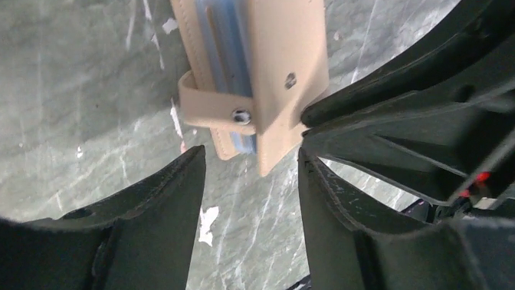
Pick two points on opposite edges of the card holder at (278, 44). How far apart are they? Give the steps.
True size ≈ 7.9 cm
Edges: (186, 72), (327, 59)
Size in pixels = √((327 - 186)² + (72 - 59)²) = 142 px
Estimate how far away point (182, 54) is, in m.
0.169
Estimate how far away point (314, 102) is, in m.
0.195
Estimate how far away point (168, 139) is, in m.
0.183
